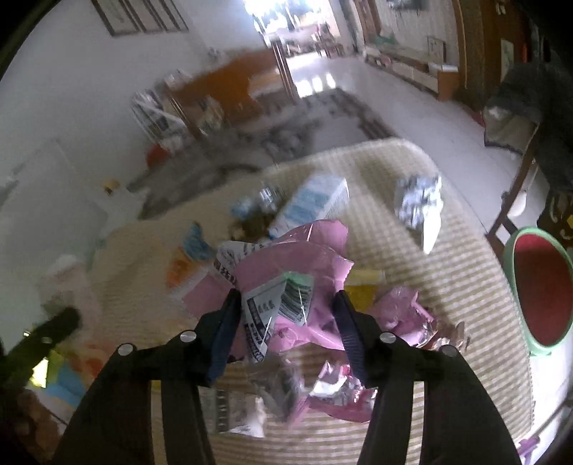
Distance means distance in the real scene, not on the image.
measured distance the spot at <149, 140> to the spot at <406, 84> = 2770 mm
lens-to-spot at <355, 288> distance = 185 mm
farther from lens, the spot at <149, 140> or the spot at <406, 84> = the spot at <406, 84>
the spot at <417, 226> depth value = 216 mm
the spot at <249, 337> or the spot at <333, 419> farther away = the spot at <333, 419>
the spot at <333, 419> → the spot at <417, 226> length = 224 mm
